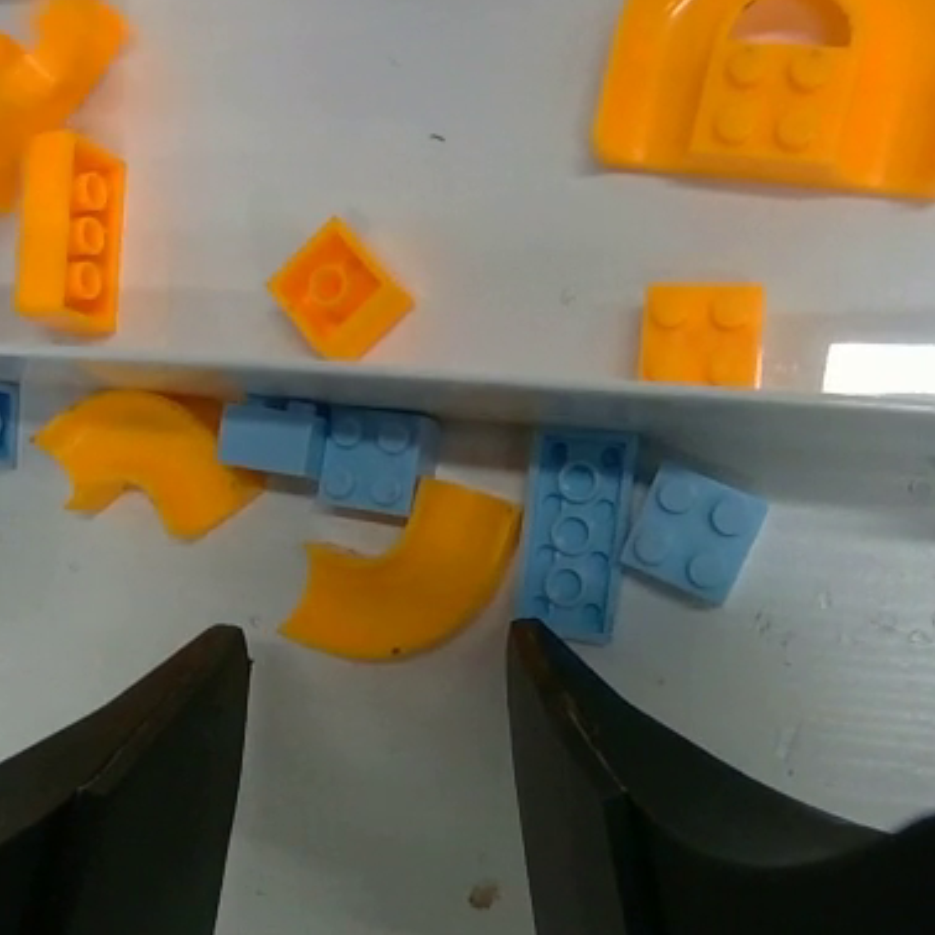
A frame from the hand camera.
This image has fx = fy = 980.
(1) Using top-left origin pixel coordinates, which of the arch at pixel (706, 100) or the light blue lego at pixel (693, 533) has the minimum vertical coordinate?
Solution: The arch.
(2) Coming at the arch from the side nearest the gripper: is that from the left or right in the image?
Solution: Left.
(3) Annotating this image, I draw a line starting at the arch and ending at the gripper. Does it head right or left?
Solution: Left.
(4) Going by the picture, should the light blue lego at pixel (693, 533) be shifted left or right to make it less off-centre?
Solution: Left.
